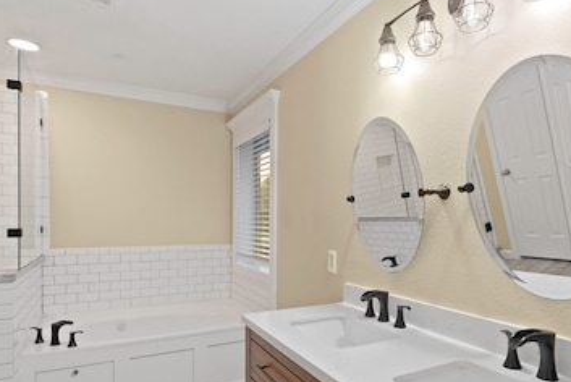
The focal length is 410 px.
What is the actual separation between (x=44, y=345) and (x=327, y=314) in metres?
1.99

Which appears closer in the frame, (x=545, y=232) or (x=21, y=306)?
(x=545, y=232)

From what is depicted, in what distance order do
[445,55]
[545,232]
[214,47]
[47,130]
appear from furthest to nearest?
[47,130] → [214,47] → [445,55] → [545,232]

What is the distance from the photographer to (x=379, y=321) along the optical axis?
5.65ft

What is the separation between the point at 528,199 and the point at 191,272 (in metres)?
3.39

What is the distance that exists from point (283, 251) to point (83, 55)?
202 cm

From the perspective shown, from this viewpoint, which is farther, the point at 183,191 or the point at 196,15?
the point at 183,191

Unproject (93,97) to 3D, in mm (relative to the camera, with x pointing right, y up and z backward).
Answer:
(-1637, 791, -3810)

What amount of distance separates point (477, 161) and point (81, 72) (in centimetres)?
326

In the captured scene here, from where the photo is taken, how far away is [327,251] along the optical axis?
7.67 feet

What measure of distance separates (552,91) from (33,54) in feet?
10.9

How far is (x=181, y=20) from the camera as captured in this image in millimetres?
2556

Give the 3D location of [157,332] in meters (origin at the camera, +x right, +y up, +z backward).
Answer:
(-1.00, -1.14, -3.33)

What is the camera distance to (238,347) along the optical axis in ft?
10.00

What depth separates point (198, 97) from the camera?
4.15 meters

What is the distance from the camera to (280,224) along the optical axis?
2.99 m

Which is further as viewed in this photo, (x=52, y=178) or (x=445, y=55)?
(x=52, y=178)

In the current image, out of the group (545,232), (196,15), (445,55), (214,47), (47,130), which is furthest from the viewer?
(47,130)

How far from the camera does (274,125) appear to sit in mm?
3116

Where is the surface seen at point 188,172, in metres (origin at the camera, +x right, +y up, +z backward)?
(-0.92, 0.17, -4.14)

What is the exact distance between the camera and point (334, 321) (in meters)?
1.79

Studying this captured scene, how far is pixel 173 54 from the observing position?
3086 millimetres

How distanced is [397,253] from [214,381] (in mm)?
1910
